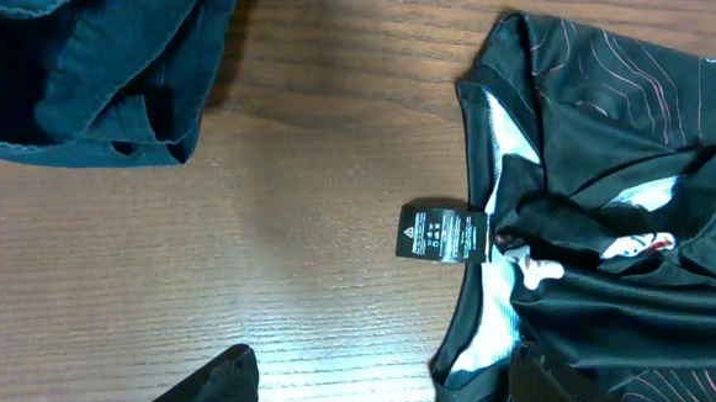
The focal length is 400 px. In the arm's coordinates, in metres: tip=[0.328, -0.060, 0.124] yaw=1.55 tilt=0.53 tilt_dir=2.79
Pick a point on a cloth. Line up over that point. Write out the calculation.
Cloth: pixel (104, 63)
Where the gripper would land: (339, 292)
Offset right in the picture ≈ -0.097 m
Offset up in the picture ≈ 0.097 m
Picture right, in the arm's axes = (cos(yaw), sin(yaw)) = (cos(1.55), sin(1.55)) = (0.021, 1.000)
Picture up, in the arm's axes = (-sin(yaw), cos(yaw)) = (-1.000, 0.021)
Move = offset right · picture right + offset up · picture up = -0.097 · (0.021, 1.000) + 0.097 · (-1.000, 0.021) = (-0.099, -0.095) m
Goal = tip + move = (0.328, -0.060) + (-0.099, -0.095) = (0.229, -0.155) m
Distance to move = √((-0.099)² + (-0.095)²) = 0.137 m
Lined up before the move (within 0.02 m)? 0.137 ≥ 0.02, so no
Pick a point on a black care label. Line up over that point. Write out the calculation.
Black care label: pixel (444, 234)
Where the gripper would land: (339, 292)
Offset right in the picture ≈ 0.061 m
Offset up in the picture ≈ 0.032 m
Picture right, in the arm's axes = (cos(yaw), sin(yaw)) = (cos(1.55), sin(1.55)) = (0.021, 1.000)
Picture up, in the arm's axes = (-sin(yaw), cos(yaw)) = (-1.000, 0.021)
Move = offset right · picture right + offset up · picture up = 0.061 · (0.021, 1.000) + 0.032 · (-1.000, 0.021) = (-0.031, 0.062) m
Goal = tip + move = (0.328, -0.060) + (-0.031, 0.062) = (0.297, 0.002) m
Distance to move = √((-0.031)² + 0.062²) = 0.069 m
Lined up before the move (within 0.02 m)? 0.069 ≥ 0.02, so no
